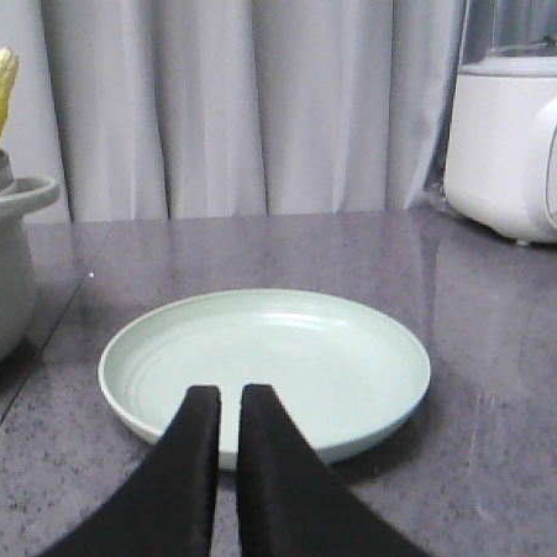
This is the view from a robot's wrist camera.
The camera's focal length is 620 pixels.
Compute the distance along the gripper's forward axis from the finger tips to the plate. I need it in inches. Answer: The gripper's remaining advance to be level with the plate is 9.6in.
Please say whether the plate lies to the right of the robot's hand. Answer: yes
